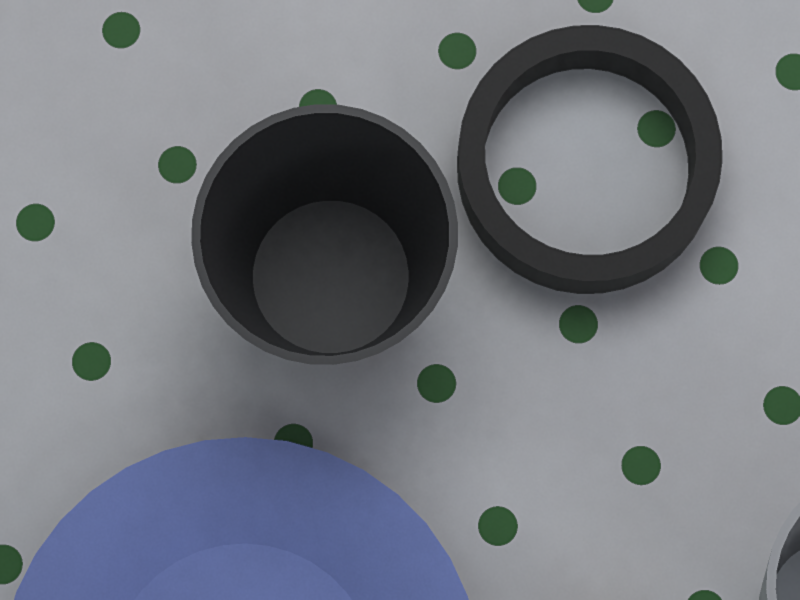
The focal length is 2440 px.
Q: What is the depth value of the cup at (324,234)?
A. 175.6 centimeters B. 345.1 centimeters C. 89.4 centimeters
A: C
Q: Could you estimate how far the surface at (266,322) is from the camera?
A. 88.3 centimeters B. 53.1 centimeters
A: A
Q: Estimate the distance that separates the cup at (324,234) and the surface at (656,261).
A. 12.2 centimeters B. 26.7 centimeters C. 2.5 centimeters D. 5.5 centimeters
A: A
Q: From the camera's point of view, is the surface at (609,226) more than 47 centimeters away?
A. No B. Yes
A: B
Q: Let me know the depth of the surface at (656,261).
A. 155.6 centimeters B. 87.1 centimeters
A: B
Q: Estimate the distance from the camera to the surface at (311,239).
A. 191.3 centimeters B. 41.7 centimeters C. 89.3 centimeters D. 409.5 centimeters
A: C
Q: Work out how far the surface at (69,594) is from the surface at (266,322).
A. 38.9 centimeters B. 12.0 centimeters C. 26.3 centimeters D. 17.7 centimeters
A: B
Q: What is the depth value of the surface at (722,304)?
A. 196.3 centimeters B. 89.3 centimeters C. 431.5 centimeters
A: B
